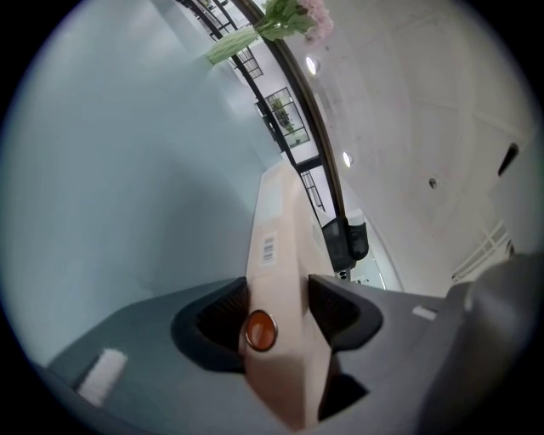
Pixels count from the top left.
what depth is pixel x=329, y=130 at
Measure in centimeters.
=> 491.6 cm.
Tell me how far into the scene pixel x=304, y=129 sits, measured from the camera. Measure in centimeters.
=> 554.4 cm.
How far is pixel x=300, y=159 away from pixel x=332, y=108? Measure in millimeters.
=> 2803 mm.
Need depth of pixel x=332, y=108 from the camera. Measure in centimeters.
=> 381.2 cm.
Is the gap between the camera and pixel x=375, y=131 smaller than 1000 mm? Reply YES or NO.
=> NO.
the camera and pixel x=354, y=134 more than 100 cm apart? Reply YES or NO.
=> YES.
